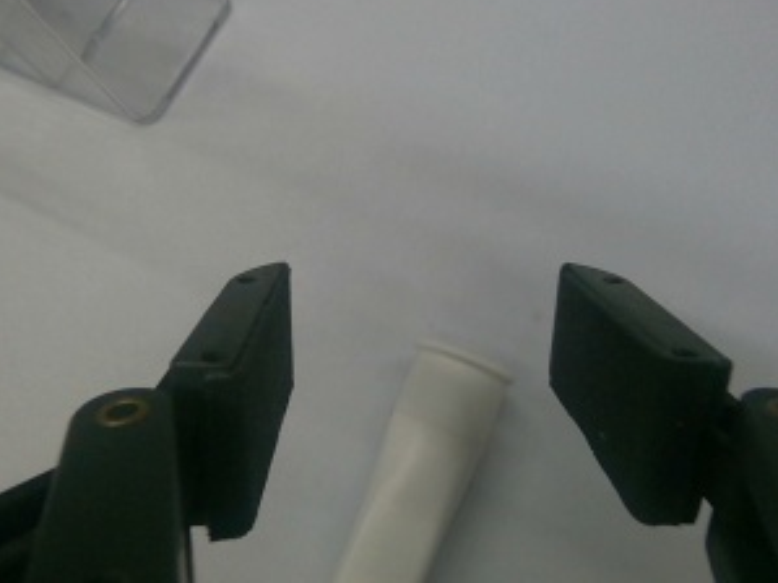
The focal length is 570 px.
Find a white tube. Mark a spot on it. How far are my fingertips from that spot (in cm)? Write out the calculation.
Where the fingertips would meet: at (408, 303), depth ≈ 11.2 cm
White tube: at (430, 467), depth ≈ 14.0 cm
Forward = object depth - fingertip depth = 14.0 - 11.2 = 2.8 cm
Right of the fingertips ≈ 0.8 cm
Down from the fingertips ≈ 4.2 cm
Distance = √(forward² + right² + down²) = √(2.8² + 0.8² + 4.2²) = 5.1 cm
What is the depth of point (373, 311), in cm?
16.6
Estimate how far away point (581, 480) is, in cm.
14.5
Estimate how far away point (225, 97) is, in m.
0.195
